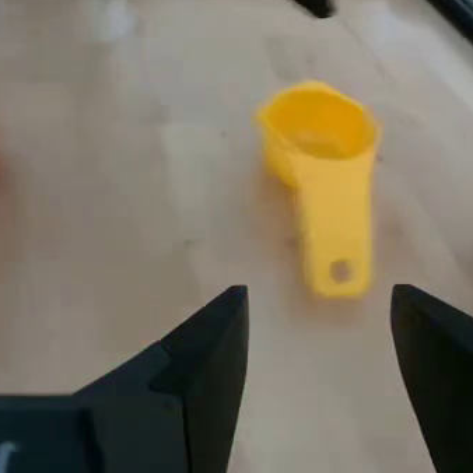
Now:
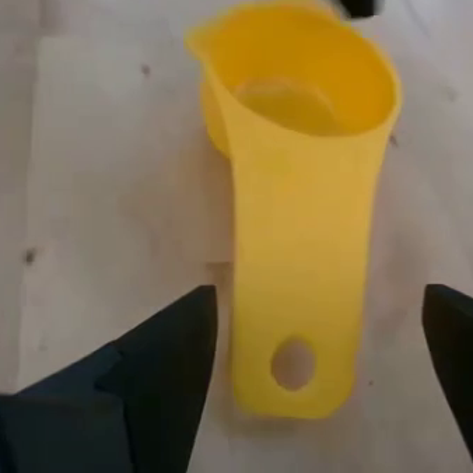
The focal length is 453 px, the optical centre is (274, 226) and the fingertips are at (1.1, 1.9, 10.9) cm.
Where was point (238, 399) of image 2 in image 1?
[314, 288]
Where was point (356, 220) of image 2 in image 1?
[363, 199]
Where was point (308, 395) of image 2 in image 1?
[350, 284]
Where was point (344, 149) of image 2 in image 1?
[349, 165]
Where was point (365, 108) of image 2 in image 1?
[357, 141]
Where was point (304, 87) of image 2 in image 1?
[322, 134]
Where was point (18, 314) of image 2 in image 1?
[191, 270]
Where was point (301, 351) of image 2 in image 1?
[344, 264]
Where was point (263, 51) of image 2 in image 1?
[296, 116]
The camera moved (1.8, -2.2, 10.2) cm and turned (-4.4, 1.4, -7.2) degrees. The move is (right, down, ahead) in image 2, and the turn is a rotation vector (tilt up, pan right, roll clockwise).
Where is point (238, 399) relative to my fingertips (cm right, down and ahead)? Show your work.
In image 1: (314, 288)
Lens distortion: small
Corrected for the turn = (314, 288) rotated by (4.4, -1.4, 7.2) degrees = (297, 257)
Parallax in y = 257 − 399 = -142 px
Pixels from centre = 257 − 226 = 31 px
Depth = (focal length × move down − pixels from centre × move ahead) ÷ parallax = (453 × (-2.2) − 31 × 10.2) ÷ (-142) = (-996.6 − 316.2) ÷ (-142) = -1312.8 ÷ (-142) = 9.2 cm
Right of the camera = (x − centre x) × depth ÷ focal length = (238 − 274) × 9.2 ÷ 453 = -0.7 cm
Down from the camera = (y − centre y) × depth ÷ focal length = (399 − 226) × 9.2 ÷ 453 = 3.5 cm
Offset = (right, down, depth) − fingertips = (-0.7, 3.5, 9.2) − (1.1, 1.9, 10.9) = (-1.8, 1.6, -1.7) cm
Is that point where the fingertips would close? yes
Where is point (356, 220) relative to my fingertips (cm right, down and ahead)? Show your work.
In image 1: (363, 199)
Lens distortion: small
Corrected for the turn = (363, 199) rotated by (4.4, -1.4, 7.2) degrees = (357, 175)
Parallax in y = 175 − 220 = -45 px
Pixels from centre = 175 − 226 = -51 px
Depth = (focal length × move down − pixels from centre × move ahead) ÷ parallax = (453 × (-2.2) − (-51) × 10.2) ÷ (-45) = (-996.6 − (-520.2)) ÷ (-45) = -476.4 ÷ (-45) = 10.6 cm
Right of the camera = (x − centre x) × depth ÷ focal length = (356 − 274) × 10.6 ÷ 453 = 1.9 cm
Down from the camera = (y − centre y) × depth ÷ focal length = (220 − 226) × 10.6 ÷ 453 = -0.1 cm
Offset = (right, down, depth) − fingertips = (1.9, -0.1, 10.6) − (1.1, 1.9, 10.9) = (0.8, -2.0, -0.3) cm
Is that point where the fingertips would close? no
